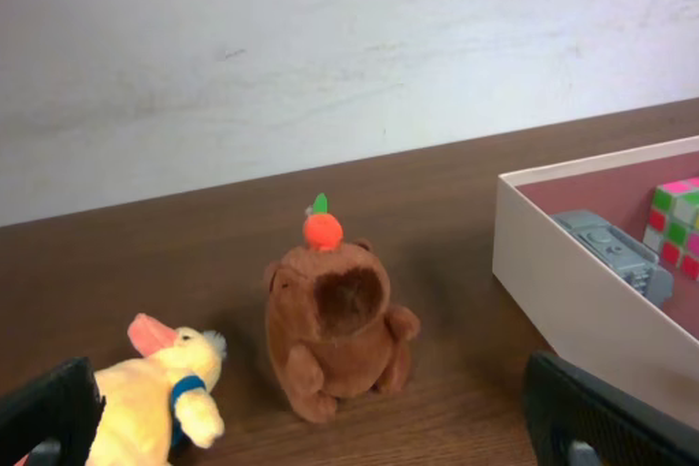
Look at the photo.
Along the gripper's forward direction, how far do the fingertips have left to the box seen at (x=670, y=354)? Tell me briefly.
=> I'd say 7.8 centimeters.
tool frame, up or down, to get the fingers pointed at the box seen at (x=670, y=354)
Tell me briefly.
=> It's down in the gripper's frame.
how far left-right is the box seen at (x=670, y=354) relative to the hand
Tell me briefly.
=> About 15.9 centimeters right.
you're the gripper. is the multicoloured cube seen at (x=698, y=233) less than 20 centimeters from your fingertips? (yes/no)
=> no
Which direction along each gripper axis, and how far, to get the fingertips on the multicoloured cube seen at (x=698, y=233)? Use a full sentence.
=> The gripper should go 27.7 centimeters right, 7.4 centimeters down and 21.1 centimeters forward.
